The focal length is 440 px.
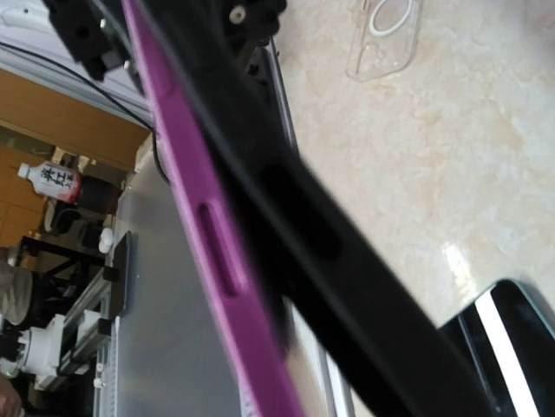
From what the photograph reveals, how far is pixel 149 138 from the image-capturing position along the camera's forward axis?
907 mm

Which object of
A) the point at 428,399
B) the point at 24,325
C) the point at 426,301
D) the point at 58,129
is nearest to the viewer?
the point at 428,399

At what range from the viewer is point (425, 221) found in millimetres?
309

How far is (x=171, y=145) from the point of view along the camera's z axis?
0.08m

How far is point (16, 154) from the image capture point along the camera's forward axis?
491.2cm

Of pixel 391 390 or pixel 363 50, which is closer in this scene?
pixel 391 390

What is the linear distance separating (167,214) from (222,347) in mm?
305

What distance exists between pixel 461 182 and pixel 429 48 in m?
0.13

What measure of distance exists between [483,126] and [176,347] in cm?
43.9

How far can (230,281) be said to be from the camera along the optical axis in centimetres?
7.0

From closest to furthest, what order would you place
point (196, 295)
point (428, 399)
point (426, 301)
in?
point (428, 399), point (426, 301), point (196, 295)

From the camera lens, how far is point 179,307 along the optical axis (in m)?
0.57

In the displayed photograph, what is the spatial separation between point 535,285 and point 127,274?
2.222 feet

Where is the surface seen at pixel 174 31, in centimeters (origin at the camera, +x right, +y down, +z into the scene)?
(-1.9, -3.4, 8.1)

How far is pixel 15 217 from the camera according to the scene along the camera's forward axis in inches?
206.43

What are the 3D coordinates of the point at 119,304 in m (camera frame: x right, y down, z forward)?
(-0.269, 0.167, 0.741)

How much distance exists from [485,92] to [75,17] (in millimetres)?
270

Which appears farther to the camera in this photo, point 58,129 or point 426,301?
point 58,129

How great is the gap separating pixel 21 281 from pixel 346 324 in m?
3.07

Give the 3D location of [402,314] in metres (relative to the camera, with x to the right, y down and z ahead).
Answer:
(0.020, 0.016, 0.067)

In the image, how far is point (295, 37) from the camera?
55.5cm

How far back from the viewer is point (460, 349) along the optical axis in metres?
0.25

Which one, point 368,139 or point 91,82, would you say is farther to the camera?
point 91,82
